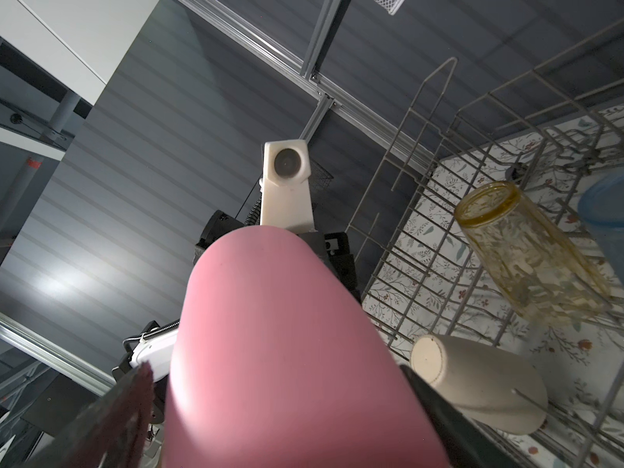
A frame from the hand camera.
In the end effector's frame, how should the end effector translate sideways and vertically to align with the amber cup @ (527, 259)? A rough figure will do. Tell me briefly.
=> Go 25 centimeters to the right and 5 centimeters down.
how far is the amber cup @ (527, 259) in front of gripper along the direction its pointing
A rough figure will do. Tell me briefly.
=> About 16 centimeters.
